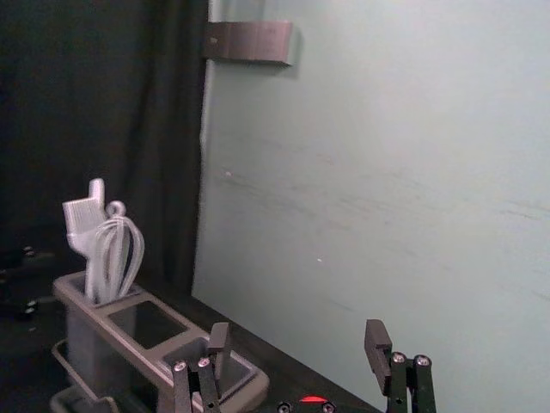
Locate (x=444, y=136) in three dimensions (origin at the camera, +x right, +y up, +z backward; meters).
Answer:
(0.326, 0.136, -0.644)

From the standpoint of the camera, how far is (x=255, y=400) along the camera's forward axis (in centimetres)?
24.8

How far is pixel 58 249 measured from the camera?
745mm

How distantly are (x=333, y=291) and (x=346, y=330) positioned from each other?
10.0 centimetres

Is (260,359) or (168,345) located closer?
(168,345)

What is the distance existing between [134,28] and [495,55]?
2.514 ft

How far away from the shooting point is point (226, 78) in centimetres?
91.7

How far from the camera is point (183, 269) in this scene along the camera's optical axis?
1.043 metres

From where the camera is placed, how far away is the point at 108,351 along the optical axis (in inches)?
13.14

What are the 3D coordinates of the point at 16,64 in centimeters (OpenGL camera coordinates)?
(-52.7, 29.1, -68.5)

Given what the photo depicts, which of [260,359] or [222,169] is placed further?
[222,169]

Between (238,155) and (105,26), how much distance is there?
0.427 m

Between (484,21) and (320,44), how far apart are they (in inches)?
12.47

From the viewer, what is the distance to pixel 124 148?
87.7 cm

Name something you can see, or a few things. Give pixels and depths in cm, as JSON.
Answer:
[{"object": "dark curtain", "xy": [95, 102], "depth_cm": 80.3}]

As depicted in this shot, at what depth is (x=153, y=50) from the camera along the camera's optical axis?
84.6cm

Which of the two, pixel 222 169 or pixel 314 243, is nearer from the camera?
pixel 314 243

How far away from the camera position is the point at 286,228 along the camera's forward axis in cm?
87.5
